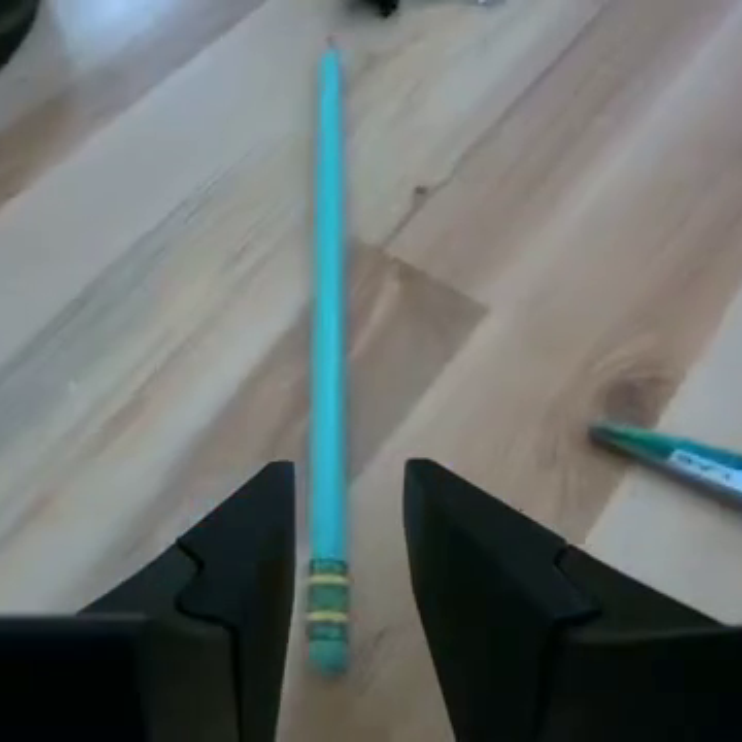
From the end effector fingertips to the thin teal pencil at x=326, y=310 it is 0.065 meters.
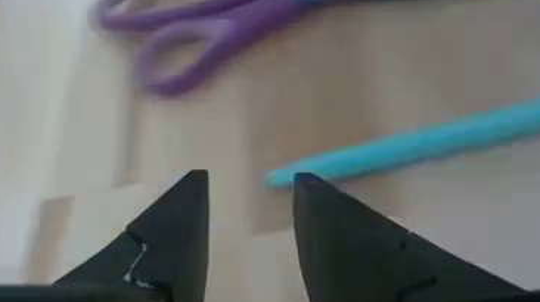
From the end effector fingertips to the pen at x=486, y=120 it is 0.078 meters.
